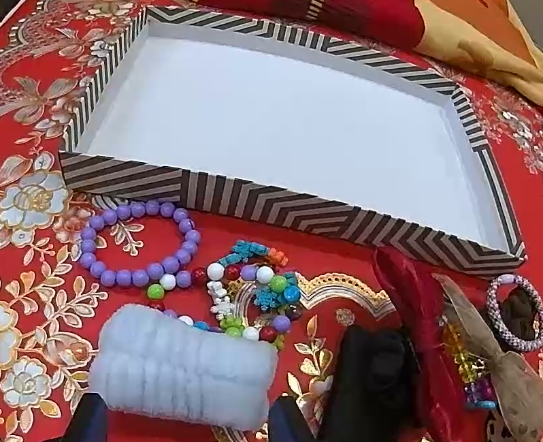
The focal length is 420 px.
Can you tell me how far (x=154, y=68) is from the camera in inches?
13.84

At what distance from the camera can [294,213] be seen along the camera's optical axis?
25.6 cm

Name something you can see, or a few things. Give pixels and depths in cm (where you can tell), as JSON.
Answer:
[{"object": "sheer brown bow", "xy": [503, 366], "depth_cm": 21.7}, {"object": "white fluffy scrunchie", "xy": [186, 376], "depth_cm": 16.7}, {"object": "purple bead bracelet", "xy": [141, 255]}, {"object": "dark red bow", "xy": [421, 339], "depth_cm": 19.9}, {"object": "striped tray", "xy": [260, 207], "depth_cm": 25.3}]

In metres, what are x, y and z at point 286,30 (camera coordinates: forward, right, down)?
(0.386, 0.022, -0.189)

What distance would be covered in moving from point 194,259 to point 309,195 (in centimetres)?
7.7

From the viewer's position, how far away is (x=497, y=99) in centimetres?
50.8

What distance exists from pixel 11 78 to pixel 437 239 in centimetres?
37.6

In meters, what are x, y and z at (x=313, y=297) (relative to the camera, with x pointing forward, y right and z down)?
(0.247, 0.025, 0.045)

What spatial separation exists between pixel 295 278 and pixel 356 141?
0.506 feet

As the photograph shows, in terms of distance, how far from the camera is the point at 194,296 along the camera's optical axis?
22.9cm

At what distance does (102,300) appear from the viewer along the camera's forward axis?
21.4 centimetres

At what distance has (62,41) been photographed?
1.215ft

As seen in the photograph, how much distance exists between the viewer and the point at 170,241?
24.7 cm

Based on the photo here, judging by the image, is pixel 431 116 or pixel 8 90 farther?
pixel 431 116

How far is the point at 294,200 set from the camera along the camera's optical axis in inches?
9.68

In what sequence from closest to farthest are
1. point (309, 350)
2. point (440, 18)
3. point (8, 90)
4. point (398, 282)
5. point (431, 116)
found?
point (398, 282), point (309, 350), point (8, 90), point (431, 116), point (440, 18)

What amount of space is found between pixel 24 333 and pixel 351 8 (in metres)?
0.48

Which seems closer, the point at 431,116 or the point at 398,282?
the point at 398,282
